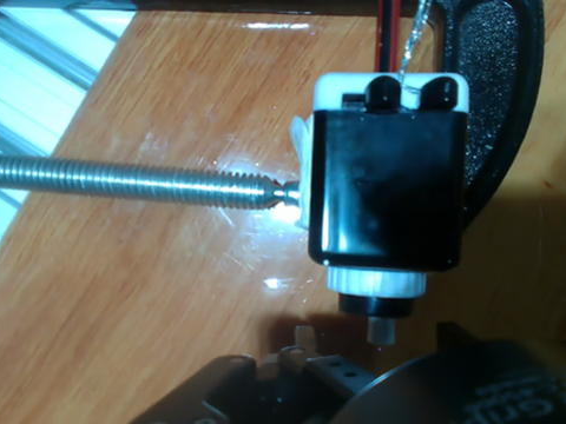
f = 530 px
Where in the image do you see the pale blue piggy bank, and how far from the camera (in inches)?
I can't find the pale blue piggy bank in this picture.
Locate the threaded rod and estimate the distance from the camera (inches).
[101, 178], 8.7 in
